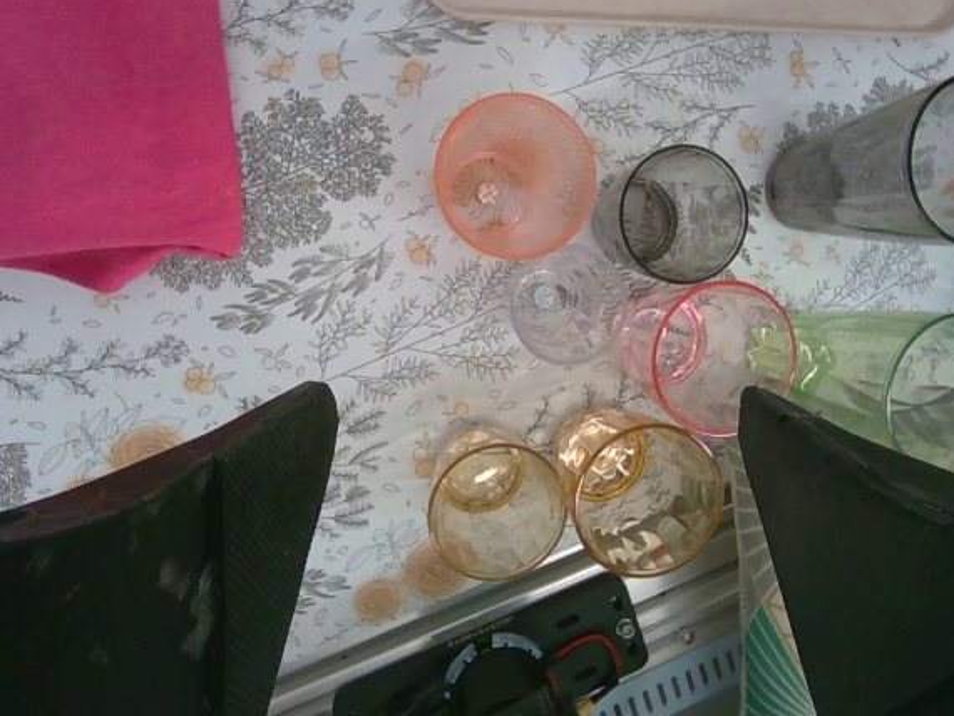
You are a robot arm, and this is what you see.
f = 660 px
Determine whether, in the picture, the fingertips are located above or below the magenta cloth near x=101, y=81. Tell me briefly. In the picture, the fingertips are below the magenta cloth near x=101, y=81.
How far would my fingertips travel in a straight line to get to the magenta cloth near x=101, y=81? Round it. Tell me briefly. About 31 cm straight-line.
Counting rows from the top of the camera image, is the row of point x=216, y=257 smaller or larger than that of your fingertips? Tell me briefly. The row number is smaller for point x=216, y=257.
